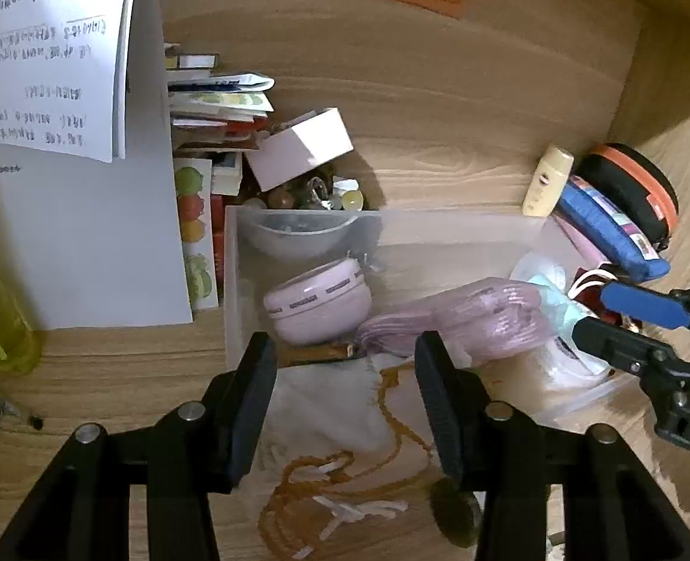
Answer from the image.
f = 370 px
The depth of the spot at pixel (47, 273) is 6.9 in.
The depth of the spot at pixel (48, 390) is 6.7 in.
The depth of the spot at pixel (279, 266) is 10.3 in.
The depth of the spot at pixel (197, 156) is 7.4 in.
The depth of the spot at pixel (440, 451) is 3.3 in.
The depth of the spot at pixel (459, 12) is 10.2 in.
